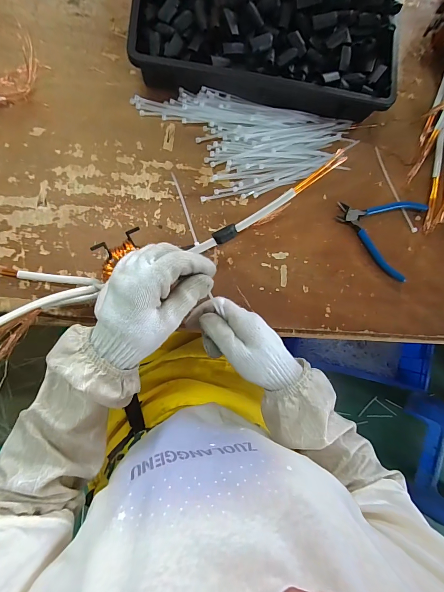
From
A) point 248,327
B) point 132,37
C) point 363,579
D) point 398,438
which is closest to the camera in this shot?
point 363,579

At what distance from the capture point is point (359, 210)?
0.466 m

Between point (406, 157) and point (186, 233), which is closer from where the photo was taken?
point (186, 233)

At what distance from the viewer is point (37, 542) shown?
0.847 ft

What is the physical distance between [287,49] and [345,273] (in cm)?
32.1

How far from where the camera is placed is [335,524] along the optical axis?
0.227 m

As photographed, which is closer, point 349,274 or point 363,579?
point 363,579

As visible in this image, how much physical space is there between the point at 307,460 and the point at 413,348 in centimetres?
108.7

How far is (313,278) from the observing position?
45.8cm

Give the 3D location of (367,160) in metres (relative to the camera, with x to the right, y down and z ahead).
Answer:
(0.232, -0.217, 0.488)

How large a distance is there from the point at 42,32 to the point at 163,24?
18.5 cm

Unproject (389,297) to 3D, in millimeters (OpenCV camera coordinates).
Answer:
(258, 3, 471)

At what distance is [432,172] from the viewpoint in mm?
487

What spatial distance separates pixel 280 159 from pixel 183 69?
0.178 m

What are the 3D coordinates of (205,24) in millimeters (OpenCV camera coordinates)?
(-21, -351, 394)

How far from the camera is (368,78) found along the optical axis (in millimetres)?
430

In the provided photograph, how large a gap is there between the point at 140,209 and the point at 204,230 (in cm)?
9.6

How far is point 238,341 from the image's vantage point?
33.1cm

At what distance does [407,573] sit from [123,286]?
313mm

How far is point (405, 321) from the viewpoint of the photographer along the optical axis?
473 millimetres

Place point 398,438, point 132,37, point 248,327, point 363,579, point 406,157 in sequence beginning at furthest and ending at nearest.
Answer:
1. point 398,438
2. point 406,157
3. point 132,37
4. point 248,327
5. point 363,579

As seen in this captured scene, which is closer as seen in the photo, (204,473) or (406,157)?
(204,473)

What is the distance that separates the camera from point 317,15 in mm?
407
